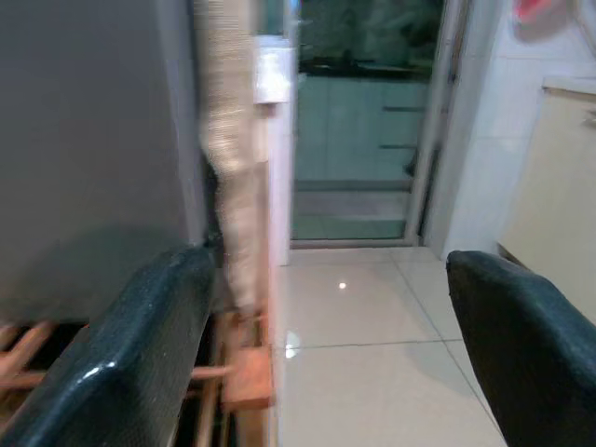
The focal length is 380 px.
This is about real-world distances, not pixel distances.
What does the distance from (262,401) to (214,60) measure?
25.8 cm

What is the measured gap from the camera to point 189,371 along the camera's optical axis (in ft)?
0.272

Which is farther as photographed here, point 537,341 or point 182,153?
point 182,153

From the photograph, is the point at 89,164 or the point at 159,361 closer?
the point at 159,361

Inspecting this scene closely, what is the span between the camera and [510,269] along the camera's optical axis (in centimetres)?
8.0

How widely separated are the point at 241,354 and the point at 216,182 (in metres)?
0.154

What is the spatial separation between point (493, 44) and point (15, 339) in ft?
4.352

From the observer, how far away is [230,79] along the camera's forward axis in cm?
27.5

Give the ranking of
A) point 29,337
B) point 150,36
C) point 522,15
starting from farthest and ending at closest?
point 522,15
point 29,337
point 150,36

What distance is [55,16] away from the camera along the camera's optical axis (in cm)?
23.1

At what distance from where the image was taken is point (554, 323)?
6.3 centimetres

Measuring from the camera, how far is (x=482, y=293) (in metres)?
0.082

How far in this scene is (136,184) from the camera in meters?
0.289

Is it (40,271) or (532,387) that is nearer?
(532,387)

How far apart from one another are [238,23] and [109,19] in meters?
0.082

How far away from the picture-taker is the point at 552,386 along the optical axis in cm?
6.1

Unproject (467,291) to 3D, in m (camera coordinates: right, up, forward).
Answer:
(0.039, -0.016, 0.088)

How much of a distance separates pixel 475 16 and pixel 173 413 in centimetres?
143.1

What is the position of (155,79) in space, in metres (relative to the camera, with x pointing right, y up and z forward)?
(-0.097, 0.096, 0.256)

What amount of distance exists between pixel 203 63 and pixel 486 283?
23.6cm

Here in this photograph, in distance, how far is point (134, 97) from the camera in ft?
0.849

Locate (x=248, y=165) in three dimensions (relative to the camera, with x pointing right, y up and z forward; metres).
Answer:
(-0.043, 0.048, 0.317)

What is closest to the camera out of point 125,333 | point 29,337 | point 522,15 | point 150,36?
point 125,333
